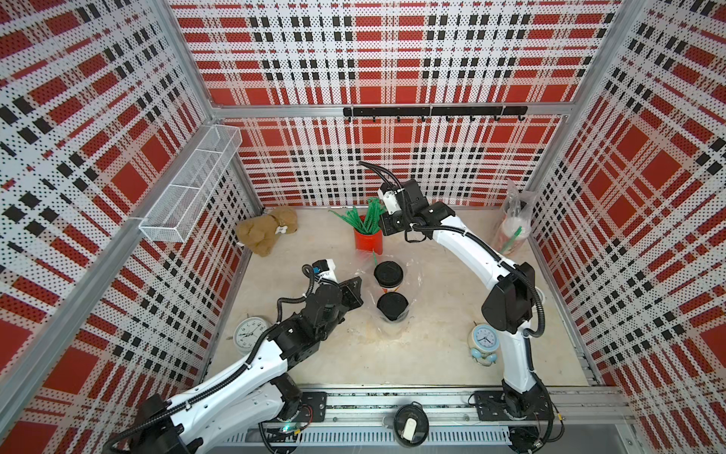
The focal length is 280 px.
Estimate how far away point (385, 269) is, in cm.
82.3
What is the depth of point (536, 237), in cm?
117.6
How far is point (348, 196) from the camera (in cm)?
125.7
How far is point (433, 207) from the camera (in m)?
0.649
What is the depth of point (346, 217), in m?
0.943
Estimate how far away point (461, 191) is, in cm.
122.6
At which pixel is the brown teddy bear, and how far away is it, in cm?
(285, 219), 105.3 cm
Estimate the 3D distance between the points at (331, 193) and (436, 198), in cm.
48.0
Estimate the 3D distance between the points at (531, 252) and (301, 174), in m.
0.972
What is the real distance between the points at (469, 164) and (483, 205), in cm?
23.7
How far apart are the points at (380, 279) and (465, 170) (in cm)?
62.6
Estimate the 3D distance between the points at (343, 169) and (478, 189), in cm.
59.0
